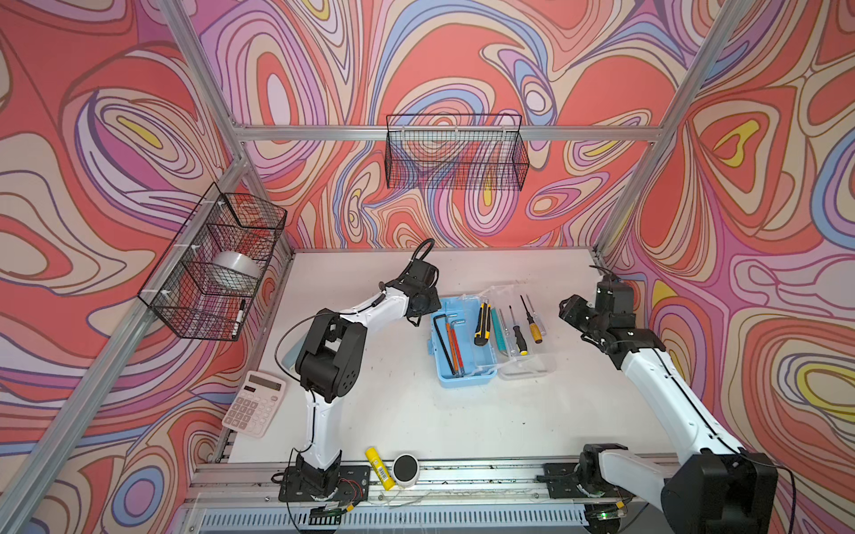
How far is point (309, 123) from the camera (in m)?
0.921
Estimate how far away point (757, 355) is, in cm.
66.6
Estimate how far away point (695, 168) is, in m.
0.832
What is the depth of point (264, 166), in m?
1.004
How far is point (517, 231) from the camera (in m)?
1.227
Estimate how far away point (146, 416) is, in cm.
64.6
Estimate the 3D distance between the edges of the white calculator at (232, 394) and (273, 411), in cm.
12.7
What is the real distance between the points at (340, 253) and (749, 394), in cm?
121.6
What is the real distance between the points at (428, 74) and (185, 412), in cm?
100.6
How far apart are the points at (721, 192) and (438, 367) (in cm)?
78.5
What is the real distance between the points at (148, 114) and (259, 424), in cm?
72.8
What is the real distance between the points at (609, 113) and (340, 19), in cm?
74.0
